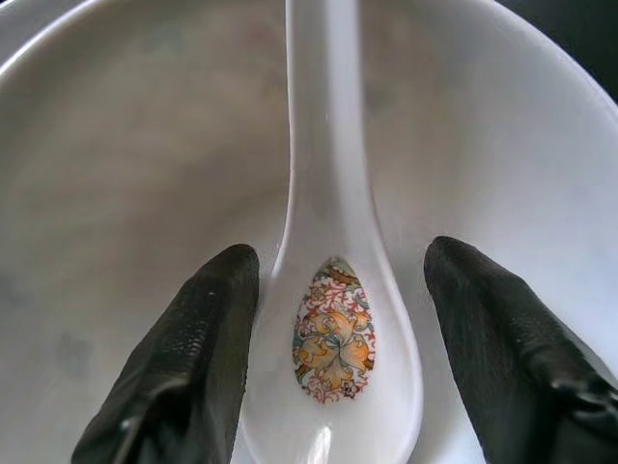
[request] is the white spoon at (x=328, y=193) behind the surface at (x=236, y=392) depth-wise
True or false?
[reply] True
